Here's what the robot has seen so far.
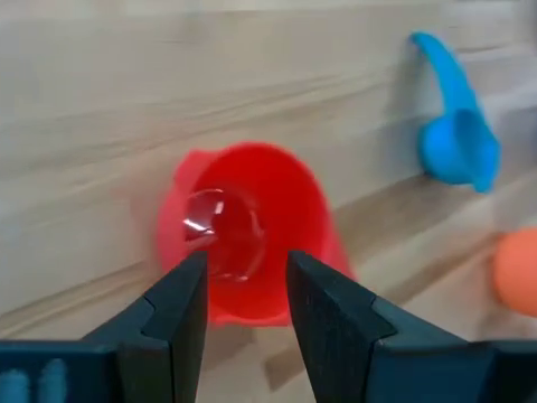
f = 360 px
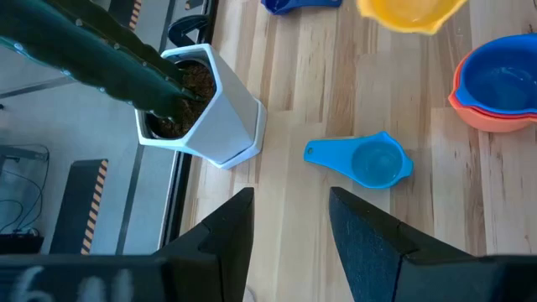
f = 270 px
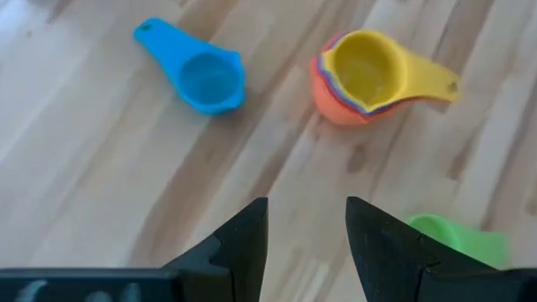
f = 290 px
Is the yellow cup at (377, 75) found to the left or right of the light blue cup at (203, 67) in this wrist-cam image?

Right

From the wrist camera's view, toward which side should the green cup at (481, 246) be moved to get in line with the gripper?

Left

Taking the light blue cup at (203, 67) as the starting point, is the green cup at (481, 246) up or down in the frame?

Down

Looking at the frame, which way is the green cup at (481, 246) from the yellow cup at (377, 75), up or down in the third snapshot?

Down

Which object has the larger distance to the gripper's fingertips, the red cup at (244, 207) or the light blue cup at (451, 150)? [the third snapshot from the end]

The light blue cup

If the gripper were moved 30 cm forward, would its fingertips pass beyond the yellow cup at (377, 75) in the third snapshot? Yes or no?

Yes

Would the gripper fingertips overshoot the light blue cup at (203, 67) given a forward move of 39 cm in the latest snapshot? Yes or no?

Yes

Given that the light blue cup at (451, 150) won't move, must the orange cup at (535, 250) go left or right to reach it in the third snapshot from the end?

Left

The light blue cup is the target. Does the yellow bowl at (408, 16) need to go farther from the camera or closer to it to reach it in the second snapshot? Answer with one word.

Farther

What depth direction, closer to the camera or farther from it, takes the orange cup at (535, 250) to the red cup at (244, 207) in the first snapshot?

Closer

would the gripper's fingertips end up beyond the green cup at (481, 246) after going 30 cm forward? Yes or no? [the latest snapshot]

Yes

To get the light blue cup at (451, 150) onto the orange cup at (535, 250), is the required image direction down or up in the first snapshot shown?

Down

